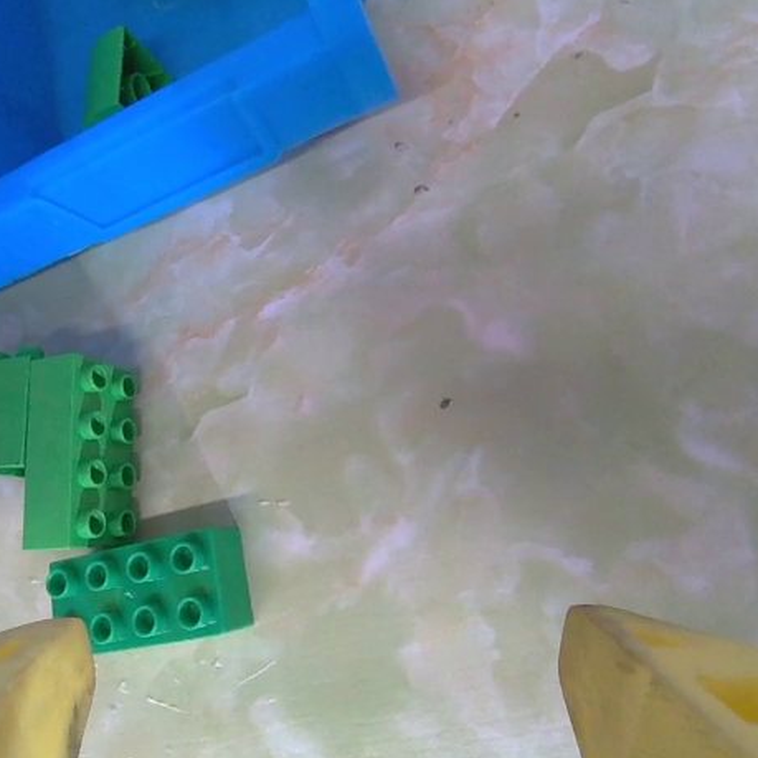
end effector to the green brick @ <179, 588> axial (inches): 3.3
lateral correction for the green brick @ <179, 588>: left
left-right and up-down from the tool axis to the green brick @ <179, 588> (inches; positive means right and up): -1.7, -2.5
